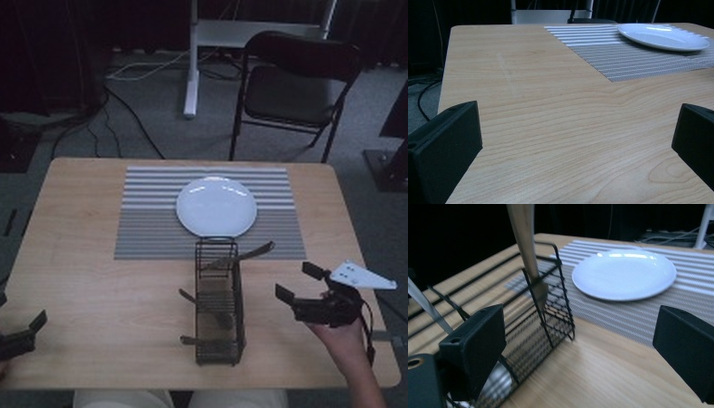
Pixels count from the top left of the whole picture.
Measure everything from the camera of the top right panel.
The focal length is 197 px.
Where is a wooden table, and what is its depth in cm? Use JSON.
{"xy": [538, 106], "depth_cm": 21.9}
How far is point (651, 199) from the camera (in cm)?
13.7
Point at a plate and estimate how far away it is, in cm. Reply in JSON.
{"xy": [663, 36], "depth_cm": 49.6}
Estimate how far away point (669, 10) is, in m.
1.382
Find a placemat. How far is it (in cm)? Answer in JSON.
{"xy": [638, 62], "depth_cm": 35.2}
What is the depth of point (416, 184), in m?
0.056
